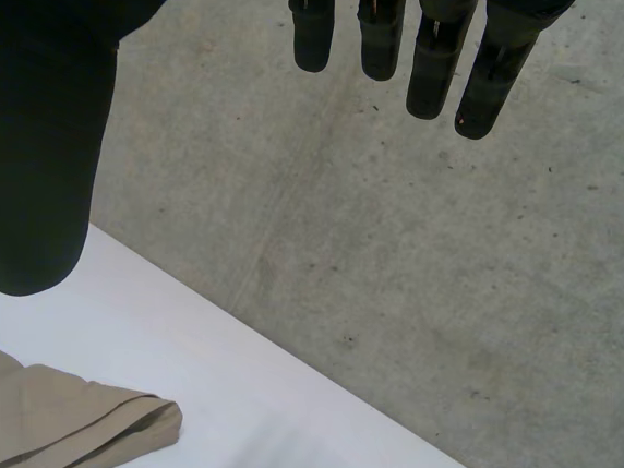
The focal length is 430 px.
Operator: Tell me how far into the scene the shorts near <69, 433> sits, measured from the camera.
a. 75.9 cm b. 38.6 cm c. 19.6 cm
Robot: b. 38.6 cm
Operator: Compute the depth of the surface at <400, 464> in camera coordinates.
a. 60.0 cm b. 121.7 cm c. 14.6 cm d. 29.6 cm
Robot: a. 60.0 cm
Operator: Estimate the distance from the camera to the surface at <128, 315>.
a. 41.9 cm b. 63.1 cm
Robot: b. 63.1 cm
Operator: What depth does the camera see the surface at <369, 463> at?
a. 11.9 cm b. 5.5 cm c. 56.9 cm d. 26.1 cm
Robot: c. 56.9 cm
